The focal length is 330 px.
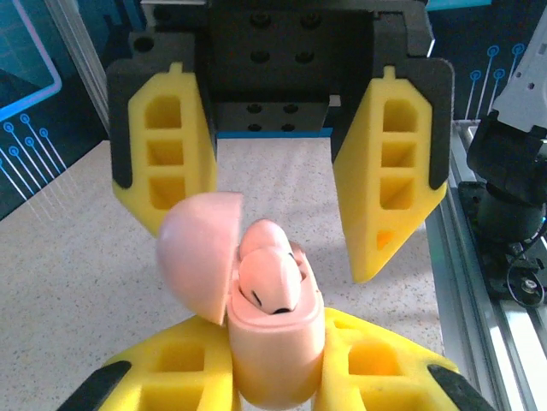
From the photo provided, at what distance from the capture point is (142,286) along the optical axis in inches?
16.60

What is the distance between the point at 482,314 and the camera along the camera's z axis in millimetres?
328

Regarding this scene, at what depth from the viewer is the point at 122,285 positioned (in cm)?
42.8

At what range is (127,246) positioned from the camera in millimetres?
487

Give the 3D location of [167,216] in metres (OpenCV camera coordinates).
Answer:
(-0.022, 0.002, 0.068)

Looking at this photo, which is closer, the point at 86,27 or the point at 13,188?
the point at 13,188

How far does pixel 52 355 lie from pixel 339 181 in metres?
0.391

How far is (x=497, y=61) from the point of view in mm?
558

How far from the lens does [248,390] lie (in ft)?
0.216

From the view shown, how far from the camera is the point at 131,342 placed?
1.182ft

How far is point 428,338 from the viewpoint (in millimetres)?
317

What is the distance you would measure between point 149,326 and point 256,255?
355mm

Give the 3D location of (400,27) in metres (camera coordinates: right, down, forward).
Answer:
(0.039, -0.054, 0.101)

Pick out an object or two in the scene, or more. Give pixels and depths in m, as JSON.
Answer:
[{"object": "lid", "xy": [192, 253], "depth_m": 0.061}, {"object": "pink charging case", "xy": [273, 360], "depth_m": 0.061}]

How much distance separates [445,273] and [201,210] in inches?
15.45

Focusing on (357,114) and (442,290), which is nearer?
(357,114)

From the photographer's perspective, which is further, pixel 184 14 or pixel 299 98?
pixel 299 98

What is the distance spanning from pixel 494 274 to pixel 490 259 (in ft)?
0.065
